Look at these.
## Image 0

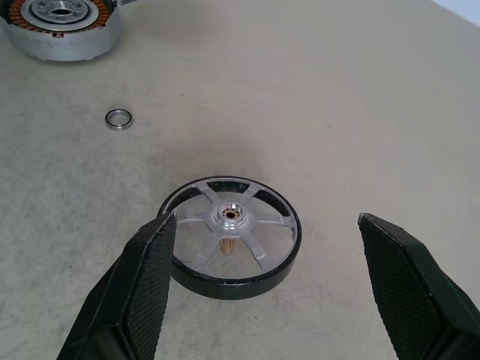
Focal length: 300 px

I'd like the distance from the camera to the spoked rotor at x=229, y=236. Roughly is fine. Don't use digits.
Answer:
six inches
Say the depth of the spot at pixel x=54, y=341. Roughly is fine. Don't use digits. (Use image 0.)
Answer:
five inches
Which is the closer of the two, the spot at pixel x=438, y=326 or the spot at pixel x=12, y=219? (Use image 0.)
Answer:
the spot at pixel x=438, y=326
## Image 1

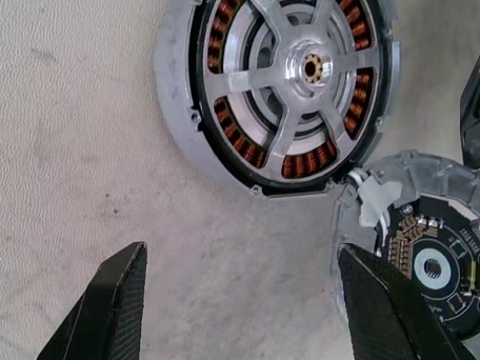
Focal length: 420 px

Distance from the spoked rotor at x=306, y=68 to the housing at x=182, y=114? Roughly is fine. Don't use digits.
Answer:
two inches
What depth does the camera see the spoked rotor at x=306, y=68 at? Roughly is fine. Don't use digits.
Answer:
six inches
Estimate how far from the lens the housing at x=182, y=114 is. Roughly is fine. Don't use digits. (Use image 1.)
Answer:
six inches
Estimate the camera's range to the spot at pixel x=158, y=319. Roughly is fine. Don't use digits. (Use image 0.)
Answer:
three inches
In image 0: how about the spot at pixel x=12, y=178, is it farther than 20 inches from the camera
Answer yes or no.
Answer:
no
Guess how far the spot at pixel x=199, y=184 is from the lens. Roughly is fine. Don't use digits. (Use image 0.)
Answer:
six inches
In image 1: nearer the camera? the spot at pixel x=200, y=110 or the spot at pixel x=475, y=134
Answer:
the spot at pixel x=200, y=110
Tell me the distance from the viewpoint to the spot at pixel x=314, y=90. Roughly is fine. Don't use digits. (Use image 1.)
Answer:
six inches
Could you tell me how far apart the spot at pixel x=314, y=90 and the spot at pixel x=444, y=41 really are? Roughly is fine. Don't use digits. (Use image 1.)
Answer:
five inches
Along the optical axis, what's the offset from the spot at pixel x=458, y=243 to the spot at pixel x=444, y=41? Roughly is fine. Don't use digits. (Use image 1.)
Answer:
three inches
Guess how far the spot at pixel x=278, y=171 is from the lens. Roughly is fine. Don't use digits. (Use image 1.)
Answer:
seven inches
